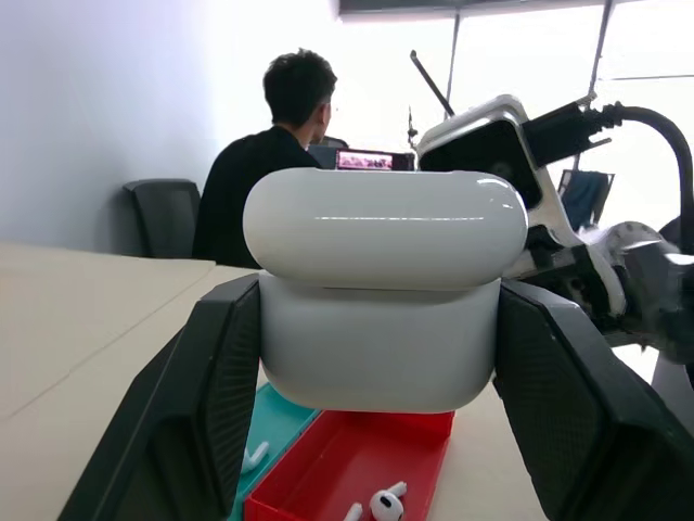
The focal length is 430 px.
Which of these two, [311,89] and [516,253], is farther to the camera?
[311,89]

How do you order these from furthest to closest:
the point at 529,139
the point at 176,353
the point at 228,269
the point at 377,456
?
the point at 228,269 → the point at 377,456 → the point at 529,139 → the point at 176,353

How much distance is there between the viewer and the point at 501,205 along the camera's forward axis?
8.0 centimetres

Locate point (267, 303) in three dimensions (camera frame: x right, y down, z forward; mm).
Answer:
(-16, 8, 91)

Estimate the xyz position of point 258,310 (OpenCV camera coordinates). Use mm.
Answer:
(-18, 10, 92)

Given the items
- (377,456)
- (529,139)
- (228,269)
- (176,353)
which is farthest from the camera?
(228,269)

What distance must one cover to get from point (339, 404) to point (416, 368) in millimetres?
20

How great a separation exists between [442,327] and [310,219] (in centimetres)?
3.4

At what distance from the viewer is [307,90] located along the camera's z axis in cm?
102.1

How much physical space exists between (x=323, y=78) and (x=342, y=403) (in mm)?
1054

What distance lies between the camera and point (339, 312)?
8.8cm

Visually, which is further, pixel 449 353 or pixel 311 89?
pixel 311 89

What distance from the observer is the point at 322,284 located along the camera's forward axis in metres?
0.09

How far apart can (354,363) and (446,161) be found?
11.6 cm

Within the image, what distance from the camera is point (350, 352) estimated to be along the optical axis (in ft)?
0.29

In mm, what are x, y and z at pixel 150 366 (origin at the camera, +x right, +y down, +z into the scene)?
(-30, 16, 67)

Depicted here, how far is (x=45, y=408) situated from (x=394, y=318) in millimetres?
403

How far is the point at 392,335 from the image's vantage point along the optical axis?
8.7 cm

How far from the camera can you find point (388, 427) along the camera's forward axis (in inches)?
14.06

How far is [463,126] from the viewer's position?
17.3 cm

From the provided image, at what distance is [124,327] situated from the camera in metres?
0.53

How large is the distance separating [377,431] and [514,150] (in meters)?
0.26

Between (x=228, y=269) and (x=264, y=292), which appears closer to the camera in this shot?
(x=264, y=292)
